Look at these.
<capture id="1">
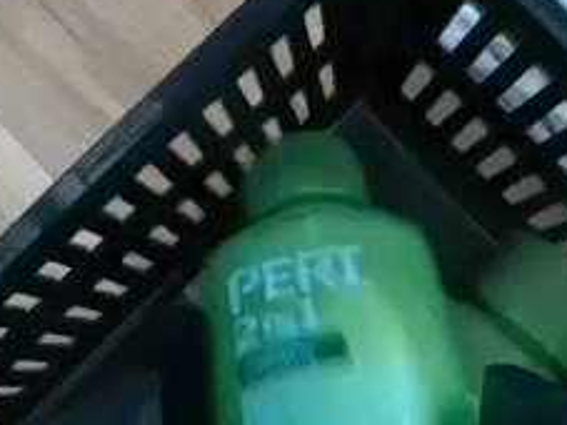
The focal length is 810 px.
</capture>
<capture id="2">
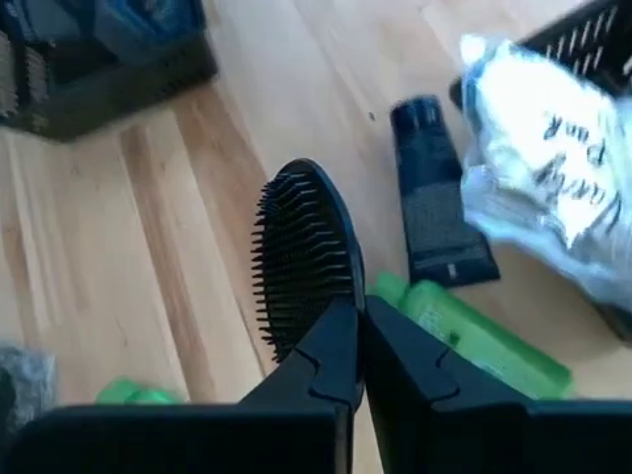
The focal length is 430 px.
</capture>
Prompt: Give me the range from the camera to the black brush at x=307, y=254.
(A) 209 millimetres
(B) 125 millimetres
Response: (B) 125 millimetres

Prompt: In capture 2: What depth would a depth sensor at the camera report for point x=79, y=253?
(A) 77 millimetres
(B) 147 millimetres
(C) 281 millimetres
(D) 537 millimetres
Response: (C) 281 millimetres

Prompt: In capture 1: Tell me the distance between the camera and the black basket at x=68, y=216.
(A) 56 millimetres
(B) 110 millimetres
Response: (B) 110 millimetres

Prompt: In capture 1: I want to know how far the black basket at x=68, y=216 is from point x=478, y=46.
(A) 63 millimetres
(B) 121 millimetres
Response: (A) 63 millimetres

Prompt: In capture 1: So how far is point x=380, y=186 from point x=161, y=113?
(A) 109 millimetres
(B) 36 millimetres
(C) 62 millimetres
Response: (C) 62 millimetres

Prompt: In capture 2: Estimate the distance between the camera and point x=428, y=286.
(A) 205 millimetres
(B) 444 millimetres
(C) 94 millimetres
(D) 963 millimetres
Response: (A) 205 millimetres

